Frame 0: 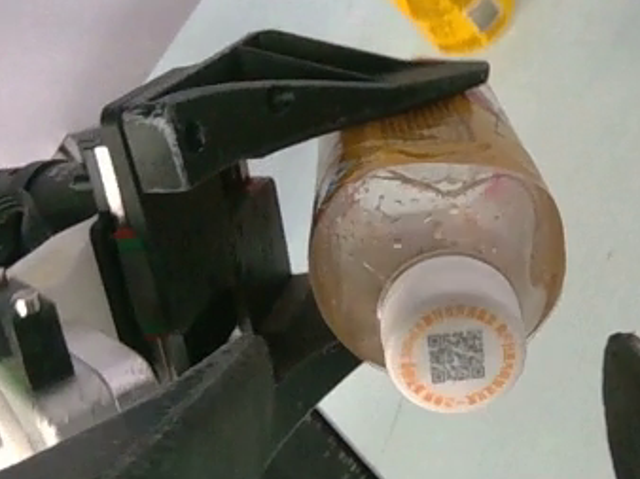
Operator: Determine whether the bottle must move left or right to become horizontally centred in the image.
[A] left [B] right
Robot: [A]
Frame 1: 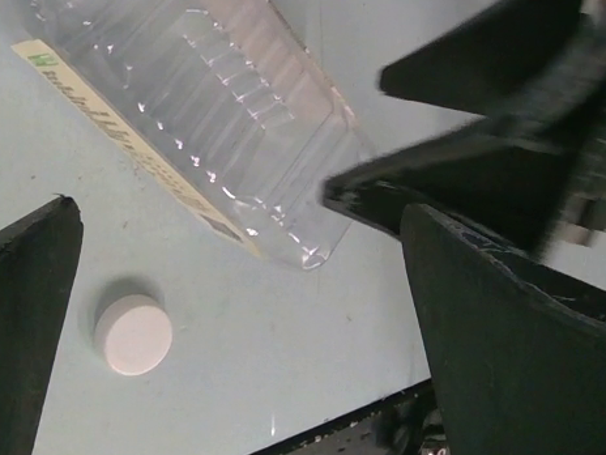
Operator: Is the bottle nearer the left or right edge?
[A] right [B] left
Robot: [B]
